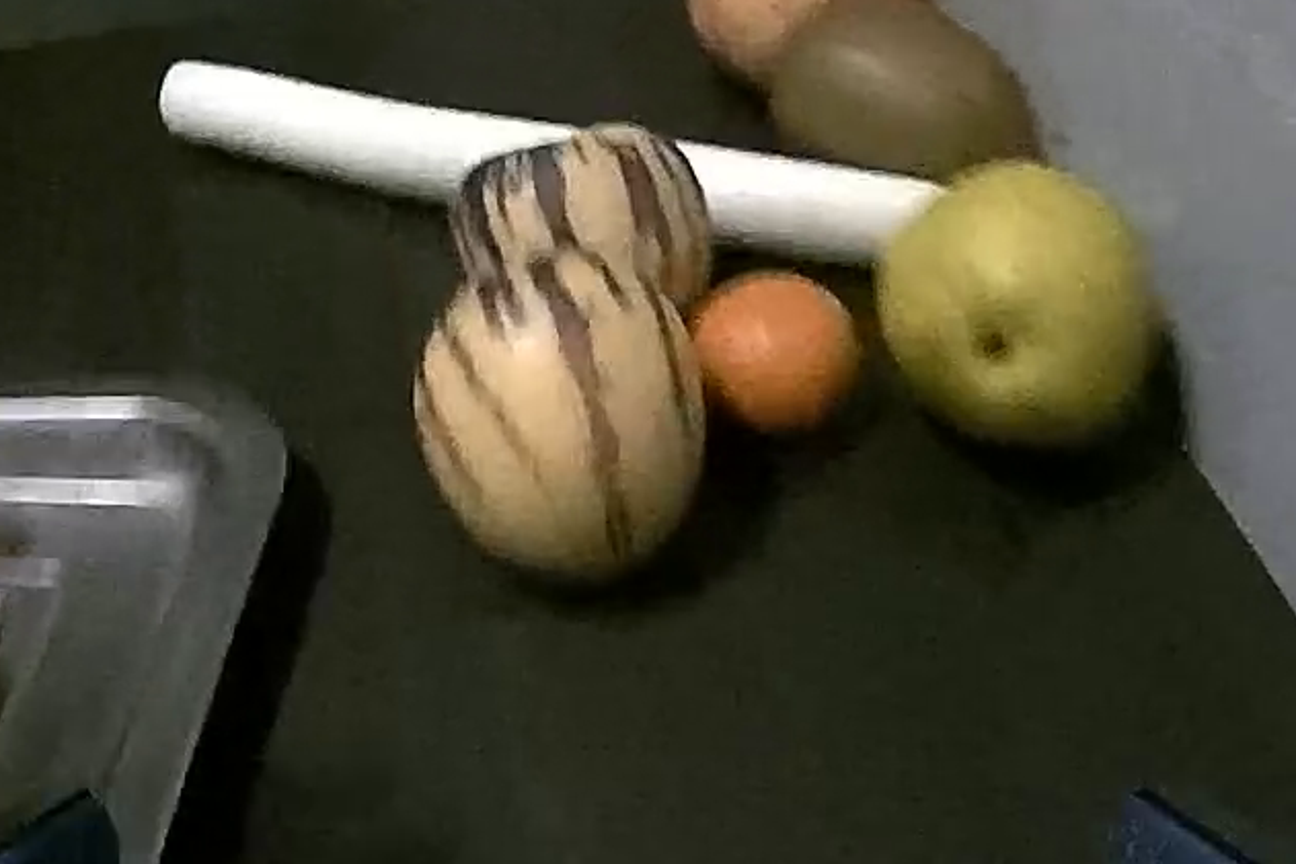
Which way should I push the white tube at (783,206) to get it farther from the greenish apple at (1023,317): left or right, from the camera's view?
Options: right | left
left
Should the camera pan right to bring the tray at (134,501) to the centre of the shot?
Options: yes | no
no
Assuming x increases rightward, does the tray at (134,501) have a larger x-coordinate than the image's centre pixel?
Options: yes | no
no
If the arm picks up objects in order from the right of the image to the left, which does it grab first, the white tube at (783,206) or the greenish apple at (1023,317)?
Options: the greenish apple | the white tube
the greenish apple
